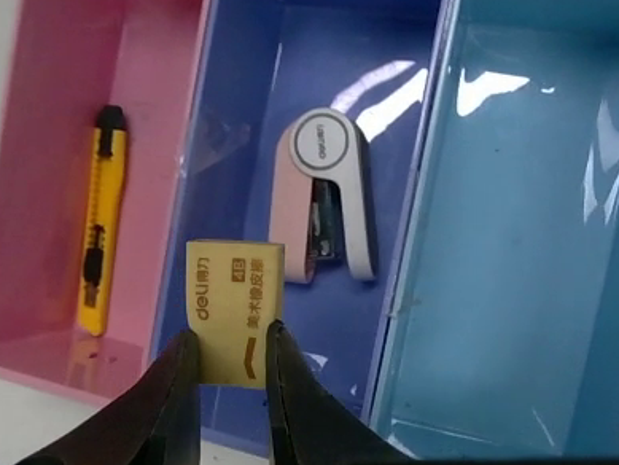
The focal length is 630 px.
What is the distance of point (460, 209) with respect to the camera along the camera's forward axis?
252 millimetres

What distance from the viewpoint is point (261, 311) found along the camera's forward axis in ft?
0.48

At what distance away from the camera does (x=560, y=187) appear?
0.24m

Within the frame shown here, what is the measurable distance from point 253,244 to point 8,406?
0.712ft

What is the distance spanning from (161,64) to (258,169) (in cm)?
6.6

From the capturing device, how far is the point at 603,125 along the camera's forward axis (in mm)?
243

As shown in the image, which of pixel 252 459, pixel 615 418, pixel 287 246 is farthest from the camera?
pixel 252 459

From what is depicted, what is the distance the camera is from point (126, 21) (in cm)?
28.1

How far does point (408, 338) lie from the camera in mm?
254

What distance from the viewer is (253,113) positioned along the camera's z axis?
255 millimetres

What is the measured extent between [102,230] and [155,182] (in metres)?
0.03

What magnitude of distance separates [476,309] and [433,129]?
0.297 ft

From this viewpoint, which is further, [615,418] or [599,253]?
[599,253]

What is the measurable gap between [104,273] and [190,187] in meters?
0.09

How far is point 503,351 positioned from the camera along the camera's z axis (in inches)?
9.71

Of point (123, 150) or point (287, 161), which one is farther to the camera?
point (123, 150)

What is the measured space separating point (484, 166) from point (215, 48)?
0.371 feet

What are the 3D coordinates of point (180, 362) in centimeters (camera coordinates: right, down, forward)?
(-2.4, 2.5, 11.7)

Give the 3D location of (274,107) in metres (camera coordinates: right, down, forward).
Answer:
(-0.015, -0.052, 0.267)

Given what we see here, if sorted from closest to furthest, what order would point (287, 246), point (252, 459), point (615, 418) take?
1. point (615, 418)
2. point (287, 246)
3. point (252, 459)

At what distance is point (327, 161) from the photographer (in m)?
0.23

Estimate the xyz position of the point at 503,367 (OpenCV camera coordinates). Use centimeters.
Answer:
(7.4, 5.2, 24.6)

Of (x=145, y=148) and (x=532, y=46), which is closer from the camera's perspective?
(x=532, y=46)
